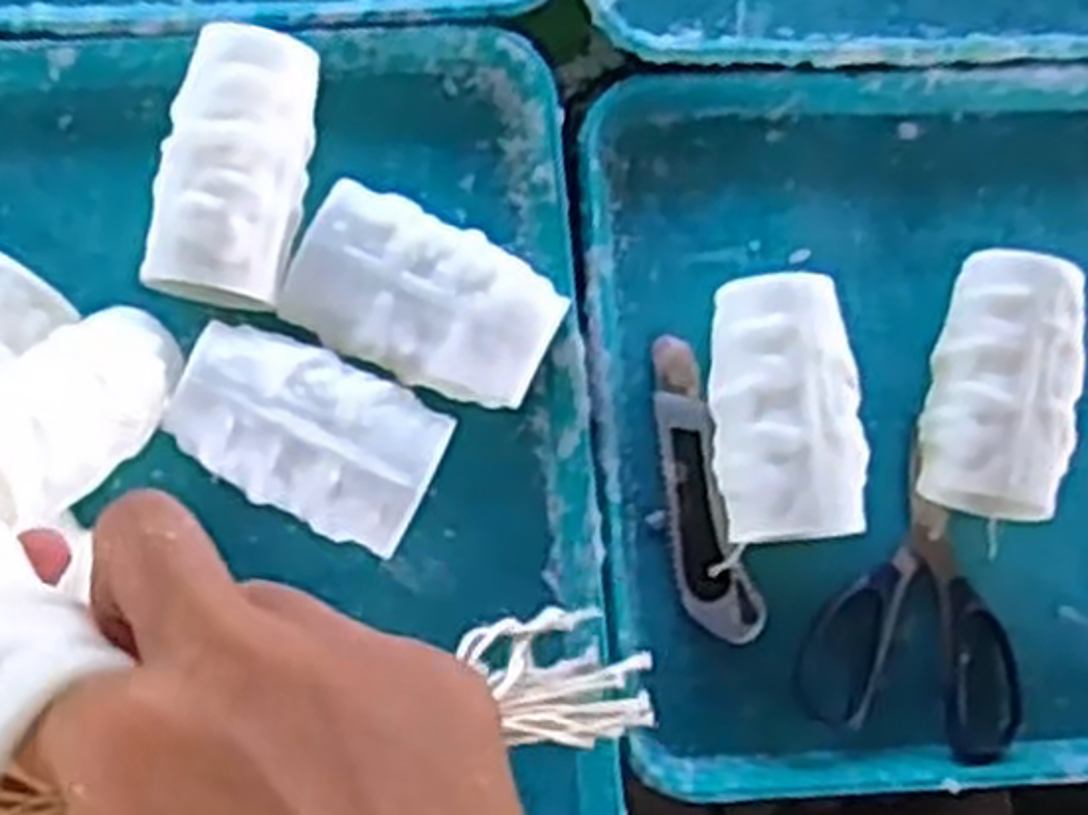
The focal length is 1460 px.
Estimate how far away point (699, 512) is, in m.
0.673
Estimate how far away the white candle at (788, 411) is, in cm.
67.2
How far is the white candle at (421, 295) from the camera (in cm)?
66.7
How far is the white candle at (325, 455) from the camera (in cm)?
65.3
